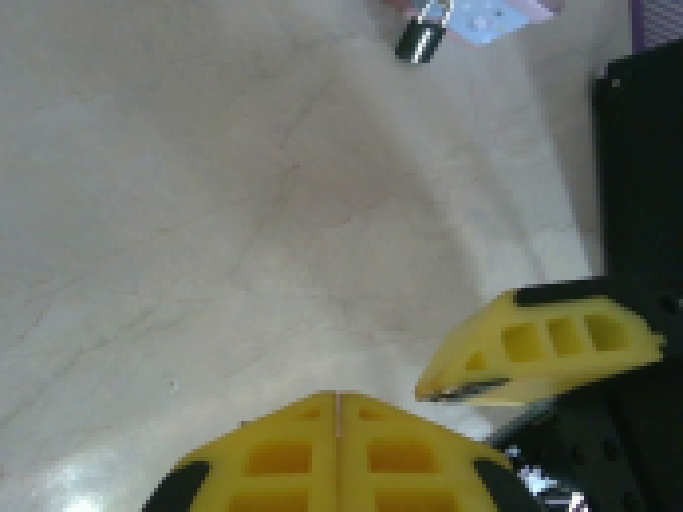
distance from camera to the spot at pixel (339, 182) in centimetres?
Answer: Somewhere near 30.4 centimetres.
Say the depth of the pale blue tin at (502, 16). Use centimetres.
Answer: 31.5 centimetres.
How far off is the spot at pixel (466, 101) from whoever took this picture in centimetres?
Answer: Roughly 36.5 centimetres.
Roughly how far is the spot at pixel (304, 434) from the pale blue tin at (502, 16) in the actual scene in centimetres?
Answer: 34.9 centimetres or so.
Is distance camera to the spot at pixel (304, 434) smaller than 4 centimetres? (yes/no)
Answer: No.
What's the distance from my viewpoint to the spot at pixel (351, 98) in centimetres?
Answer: Depth: 30.5 centimetres.
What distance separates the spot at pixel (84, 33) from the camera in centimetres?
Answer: It's about 21.9 centimetres away.
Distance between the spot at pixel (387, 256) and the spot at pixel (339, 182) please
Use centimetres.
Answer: My estimate is 7.0 centimetres.
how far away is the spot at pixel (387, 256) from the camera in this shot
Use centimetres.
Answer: Around 32.9 centimetres.
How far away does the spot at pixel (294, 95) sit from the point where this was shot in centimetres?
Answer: Approximately 28.2 centimetres.
